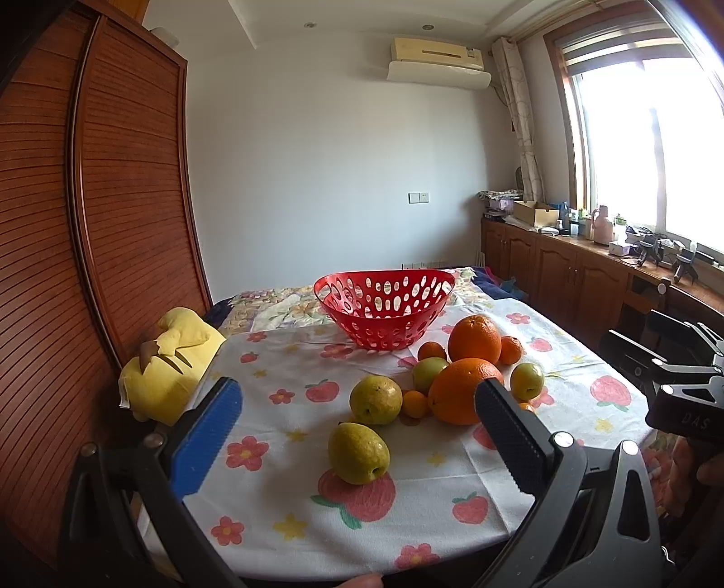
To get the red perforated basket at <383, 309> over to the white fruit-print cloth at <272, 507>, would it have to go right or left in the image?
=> left
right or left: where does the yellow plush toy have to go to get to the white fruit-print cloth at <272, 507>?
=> right
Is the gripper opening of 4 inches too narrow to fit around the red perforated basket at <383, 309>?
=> yes
